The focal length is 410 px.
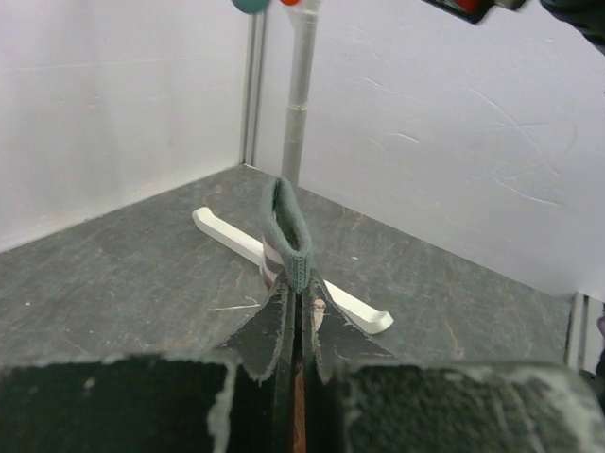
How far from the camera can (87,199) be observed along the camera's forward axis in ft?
2.253

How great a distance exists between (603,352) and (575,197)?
32.1 cm

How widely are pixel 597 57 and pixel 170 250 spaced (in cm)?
68.0

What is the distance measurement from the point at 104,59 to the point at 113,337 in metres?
0.422

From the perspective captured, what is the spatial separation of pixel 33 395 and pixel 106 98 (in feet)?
2.356

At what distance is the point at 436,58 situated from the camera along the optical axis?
2.240 feet

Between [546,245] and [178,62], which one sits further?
[178,62]

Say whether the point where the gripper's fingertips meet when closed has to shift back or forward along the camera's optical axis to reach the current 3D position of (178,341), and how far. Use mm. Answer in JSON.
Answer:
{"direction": "forward", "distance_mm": 337}

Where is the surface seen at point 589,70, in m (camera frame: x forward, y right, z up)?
(0.573, 0.409, 0.223)

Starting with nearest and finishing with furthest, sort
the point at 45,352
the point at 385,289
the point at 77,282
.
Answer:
1. the point at 45,352
2. the point at 77,282
3. the point at 385,289

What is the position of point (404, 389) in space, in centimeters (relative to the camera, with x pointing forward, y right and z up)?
(3.2, 0.8, -1.3)

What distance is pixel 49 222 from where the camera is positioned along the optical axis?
2.102ft

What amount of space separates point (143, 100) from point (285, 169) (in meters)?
0.350

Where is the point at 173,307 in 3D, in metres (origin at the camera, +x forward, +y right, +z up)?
(0.532, -0.168, -0.105)

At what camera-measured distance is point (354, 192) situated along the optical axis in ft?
2.827

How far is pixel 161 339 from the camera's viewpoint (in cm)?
48.5

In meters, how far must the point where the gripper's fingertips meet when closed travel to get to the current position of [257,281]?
0.461

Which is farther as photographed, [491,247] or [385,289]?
[491,247]

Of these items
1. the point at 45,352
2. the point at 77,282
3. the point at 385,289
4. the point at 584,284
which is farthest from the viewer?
the point at 584,284

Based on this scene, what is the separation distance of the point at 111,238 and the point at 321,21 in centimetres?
54.5

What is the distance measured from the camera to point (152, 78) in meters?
0.705

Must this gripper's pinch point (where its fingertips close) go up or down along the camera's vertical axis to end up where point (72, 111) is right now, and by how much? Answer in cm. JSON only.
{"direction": "up", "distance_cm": 19.3}

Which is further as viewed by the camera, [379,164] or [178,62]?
[379,164]

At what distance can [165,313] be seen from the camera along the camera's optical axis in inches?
20.46

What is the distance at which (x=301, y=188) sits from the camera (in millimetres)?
895

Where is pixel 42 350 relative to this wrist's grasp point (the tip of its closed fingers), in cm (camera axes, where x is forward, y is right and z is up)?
(29.9, -28.6, -11.8)

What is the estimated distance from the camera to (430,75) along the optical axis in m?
0.697
